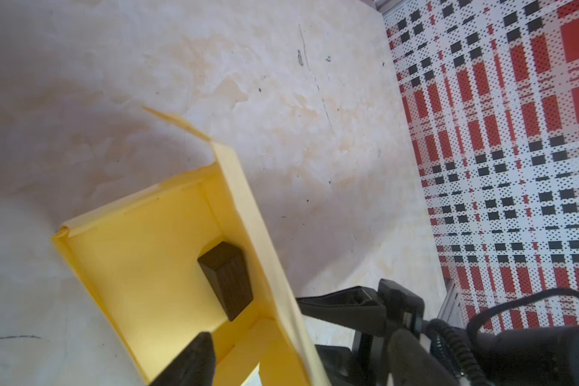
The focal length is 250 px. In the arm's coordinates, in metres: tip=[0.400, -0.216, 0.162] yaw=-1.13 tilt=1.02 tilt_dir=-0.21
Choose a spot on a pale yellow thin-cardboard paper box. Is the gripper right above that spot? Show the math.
Pale yellow thin-cardboard paper box: at (149, 254)
Spot straight below the gripper: (164, 313)
Gap right in the image ≈ -0.017 m
Gap up in the image ≈ 0.042 m
Image right, in the arm's axes = (cos(yaw), sin(yaw)) = (cos(-1.13), sin(-1.13)) = (0.427, -0.904)
Image up, in the arm's axes = (-sin(yaw), cos(yaw)) = (0.904, 0.427)
Move = gap right × image right + gap up × image up = -0.017 × (0.427, -0.904) + 0.042 × (0.904, 0.427) = (0.031, 0.033) m
New position = tip + move = (0.400, -0.216) + (0.031, 0.033) = (0.431, -0.183) m
Length of the move = √(0.031² + 0.033²) = 0.045 m
Lined up (within 0.02 m)? 0.045 ≥ 0.02, so no
